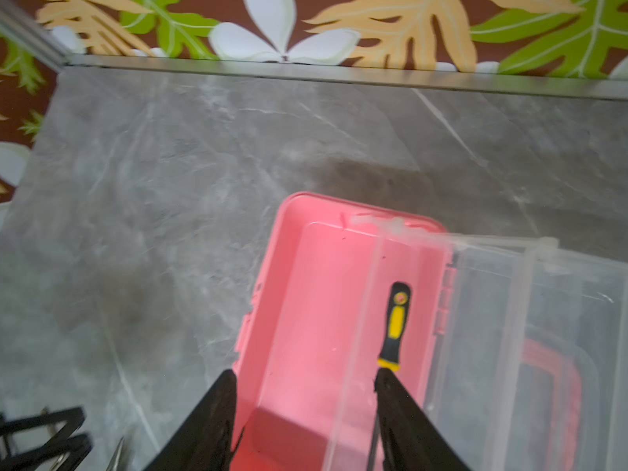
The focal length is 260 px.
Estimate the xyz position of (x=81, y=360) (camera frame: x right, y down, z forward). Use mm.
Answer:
(-320, 161, 351)

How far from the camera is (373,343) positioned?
0.283 metres

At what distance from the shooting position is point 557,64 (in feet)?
1.012

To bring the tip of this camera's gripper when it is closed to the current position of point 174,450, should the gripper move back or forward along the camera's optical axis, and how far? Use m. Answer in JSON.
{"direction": "back", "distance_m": 0.034}

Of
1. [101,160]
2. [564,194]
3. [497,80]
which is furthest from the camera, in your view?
[101,160]

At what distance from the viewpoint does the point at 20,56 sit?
0.461 m

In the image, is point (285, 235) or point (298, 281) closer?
point (285, 235)

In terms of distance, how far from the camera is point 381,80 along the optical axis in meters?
0.348

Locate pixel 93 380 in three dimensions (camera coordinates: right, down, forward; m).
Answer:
(-0.295, 0.181, 0.342)

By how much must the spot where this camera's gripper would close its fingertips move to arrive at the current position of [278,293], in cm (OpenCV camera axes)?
(-3.4, 0.9, 19.4)

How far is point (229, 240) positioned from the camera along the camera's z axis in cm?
34.1

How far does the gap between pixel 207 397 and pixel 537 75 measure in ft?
1.468

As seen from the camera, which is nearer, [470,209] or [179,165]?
[470,209]

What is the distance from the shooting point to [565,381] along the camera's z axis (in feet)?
0.822

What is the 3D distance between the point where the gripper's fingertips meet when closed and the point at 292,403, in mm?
229

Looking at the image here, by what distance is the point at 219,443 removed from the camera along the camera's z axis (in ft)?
0.248

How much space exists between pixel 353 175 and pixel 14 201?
0.573 metres

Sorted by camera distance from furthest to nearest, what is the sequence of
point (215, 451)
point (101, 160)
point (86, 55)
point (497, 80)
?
point (86, 55) → point (101, 160) → point (497, 80) → point (215, 451)

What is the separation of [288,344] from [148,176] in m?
0.308

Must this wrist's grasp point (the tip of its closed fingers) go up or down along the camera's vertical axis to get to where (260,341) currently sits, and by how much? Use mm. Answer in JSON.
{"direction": "down", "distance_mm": 50}

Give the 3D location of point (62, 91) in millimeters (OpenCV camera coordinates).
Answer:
(-457, -245, 461)

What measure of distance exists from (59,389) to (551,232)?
62.4cm

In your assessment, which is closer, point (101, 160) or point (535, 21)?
point (535, 21)

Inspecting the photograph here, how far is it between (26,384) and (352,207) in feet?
1.678

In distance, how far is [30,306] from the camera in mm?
385

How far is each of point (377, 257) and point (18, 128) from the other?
68.6 cm

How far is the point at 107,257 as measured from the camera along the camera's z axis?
37.4 centimetres
